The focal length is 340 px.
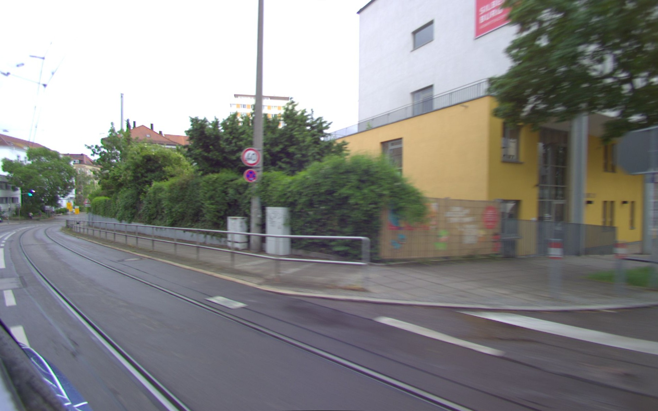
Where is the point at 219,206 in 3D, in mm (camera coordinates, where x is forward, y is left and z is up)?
(13218, 4046, -68)

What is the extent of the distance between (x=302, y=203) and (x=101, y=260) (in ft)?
20.6

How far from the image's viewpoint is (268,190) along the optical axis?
1112 centimetres

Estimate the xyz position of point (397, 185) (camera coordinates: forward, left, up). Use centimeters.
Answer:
(833, -178, 44)

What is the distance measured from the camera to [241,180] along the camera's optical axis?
11788 mm

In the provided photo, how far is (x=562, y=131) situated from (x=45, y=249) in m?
24.2

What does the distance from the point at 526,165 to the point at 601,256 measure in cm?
452

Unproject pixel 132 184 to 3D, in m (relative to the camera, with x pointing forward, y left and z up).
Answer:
(24.44, 13.68, 1.37)

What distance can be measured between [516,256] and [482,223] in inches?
82.2

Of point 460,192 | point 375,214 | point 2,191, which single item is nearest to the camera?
point 375,214

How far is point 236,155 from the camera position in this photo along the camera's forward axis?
1292cm

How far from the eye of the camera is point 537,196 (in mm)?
15698

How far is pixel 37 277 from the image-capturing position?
771 cm

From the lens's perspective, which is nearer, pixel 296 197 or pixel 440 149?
pixel 296 197

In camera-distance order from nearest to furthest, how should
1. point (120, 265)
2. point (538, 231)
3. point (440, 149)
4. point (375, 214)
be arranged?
point (375, 214)
point (120, 265)
point (538, 231)
point (440, 149)

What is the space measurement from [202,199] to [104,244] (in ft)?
17.5

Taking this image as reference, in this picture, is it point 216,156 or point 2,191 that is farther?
point 2,191

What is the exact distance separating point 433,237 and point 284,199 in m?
4.42

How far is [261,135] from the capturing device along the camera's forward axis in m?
14.9

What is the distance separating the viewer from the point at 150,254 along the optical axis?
438 inches

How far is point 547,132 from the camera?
1631 centimetres

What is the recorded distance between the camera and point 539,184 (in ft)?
51.6

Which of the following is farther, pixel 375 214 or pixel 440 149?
pixel 440 149
